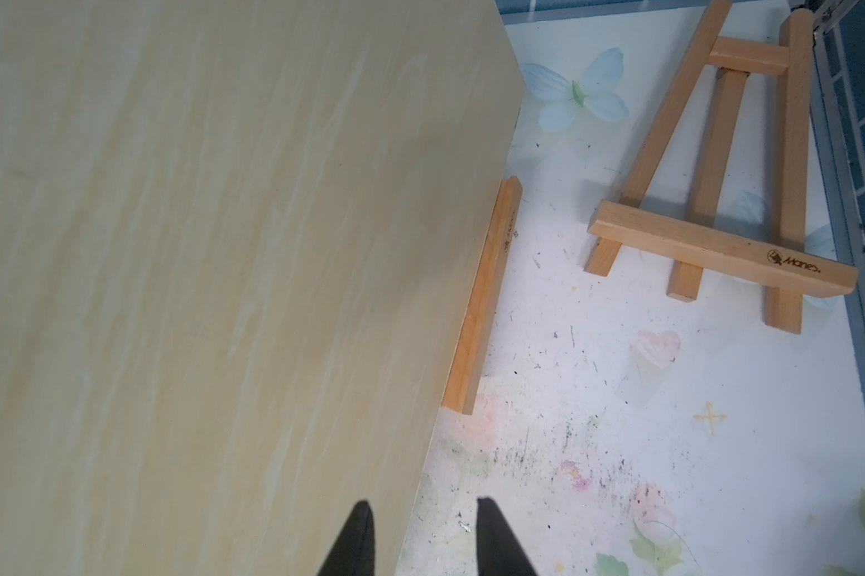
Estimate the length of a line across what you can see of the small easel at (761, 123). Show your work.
Real span ≈ 25.2 cm
Edges: (718, 270), (795, 10)
Apparent span = √((795 − 718)² + (270 − 10)²) = 271 px
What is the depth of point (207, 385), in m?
0.143
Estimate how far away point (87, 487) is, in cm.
11.6
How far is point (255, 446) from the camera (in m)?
0.167
